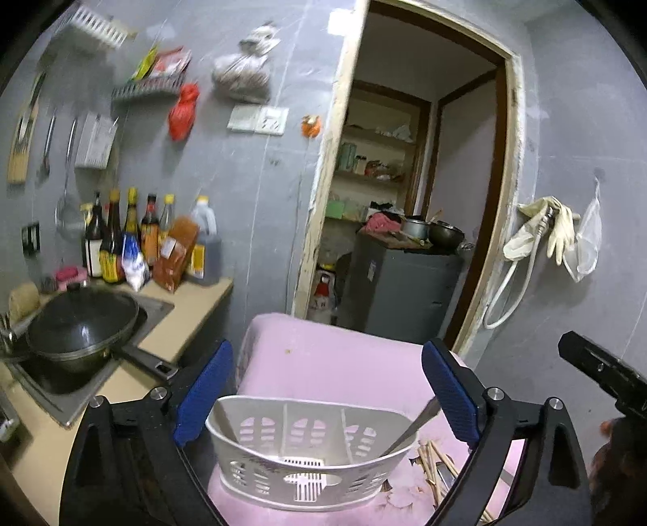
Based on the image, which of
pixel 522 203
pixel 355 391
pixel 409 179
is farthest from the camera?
pixel 409 179

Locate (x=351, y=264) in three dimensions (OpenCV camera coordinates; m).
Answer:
(0.174, -0.060, 1.613)

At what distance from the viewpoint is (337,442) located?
22.7 centimetres

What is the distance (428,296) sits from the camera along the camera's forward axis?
125.1 cm

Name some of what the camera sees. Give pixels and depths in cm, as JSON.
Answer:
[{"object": "chopsticks", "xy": [433, 471], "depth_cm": 23.7}, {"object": "pink table", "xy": [332, 359], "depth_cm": 45.6}, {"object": "basket", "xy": [311, 452], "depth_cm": 23.6}]

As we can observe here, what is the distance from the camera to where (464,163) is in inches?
49.71

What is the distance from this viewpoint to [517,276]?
2.521 feet

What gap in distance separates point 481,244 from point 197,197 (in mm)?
1069

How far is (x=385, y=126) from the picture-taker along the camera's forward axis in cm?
182.2

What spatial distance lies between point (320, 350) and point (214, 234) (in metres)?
0.429

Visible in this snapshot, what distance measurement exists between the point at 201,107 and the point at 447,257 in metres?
1.278

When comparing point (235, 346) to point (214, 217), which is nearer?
point (214, 217)

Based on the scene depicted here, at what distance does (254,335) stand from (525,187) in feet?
3.579

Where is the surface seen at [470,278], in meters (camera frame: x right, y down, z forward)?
(0.622, 0.024, 0.930)

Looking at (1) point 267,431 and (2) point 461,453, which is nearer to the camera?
(1) point 267,431

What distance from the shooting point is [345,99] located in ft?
2.048

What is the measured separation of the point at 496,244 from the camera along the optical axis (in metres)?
0.798

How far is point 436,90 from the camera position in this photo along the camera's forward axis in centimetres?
155.1
